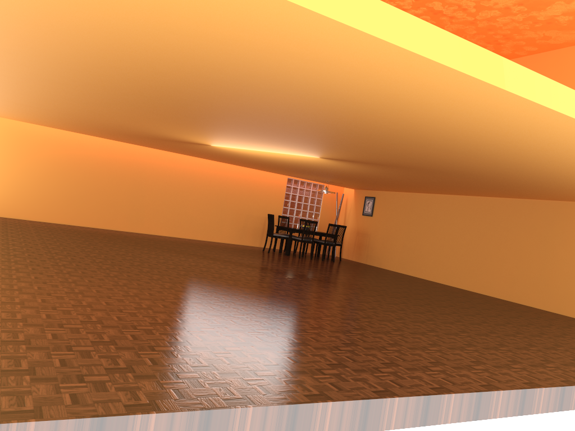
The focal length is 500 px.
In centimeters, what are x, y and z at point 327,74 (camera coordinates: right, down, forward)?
(24, -85, 301)

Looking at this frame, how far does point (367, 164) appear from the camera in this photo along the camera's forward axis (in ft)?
23.0

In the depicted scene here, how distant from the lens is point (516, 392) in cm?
304

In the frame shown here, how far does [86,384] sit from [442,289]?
7292 mm

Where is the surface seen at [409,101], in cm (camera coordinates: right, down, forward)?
(82, -76, 332)

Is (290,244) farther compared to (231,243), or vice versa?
(231,243)

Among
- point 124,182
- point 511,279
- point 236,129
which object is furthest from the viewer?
point 124,182

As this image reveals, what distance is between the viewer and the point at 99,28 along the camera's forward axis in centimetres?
283

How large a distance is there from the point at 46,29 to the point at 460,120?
9.23ft

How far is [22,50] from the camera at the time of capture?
360 cm

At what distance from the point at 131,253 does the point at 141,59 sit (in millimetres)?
3877

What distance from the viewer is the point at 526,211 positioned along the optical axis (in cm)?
820

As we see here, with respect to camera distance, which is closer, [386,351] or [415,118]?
[386,351]

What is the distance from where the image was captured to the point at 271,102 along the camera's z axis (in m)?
4.04

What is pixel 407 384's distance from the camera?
110 inches

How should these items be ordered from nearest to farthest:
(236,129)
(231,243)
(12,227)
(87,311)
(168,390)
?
(168,390)
(87,311)
(236,129)
(12,227)
(231,243)

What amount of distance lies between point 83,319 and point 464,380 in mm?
2374

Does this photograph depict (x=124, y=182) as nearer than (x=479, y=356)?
No

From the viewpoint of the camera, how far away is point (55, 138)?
30.3ft

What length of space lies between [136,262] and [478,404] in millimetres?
4198

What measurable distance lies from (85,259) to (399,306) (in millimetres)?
3568

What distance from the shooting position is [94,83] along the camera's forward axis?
4.39 m

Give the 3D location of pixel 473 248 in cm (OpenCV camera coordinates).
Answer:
(336, 60, 900)
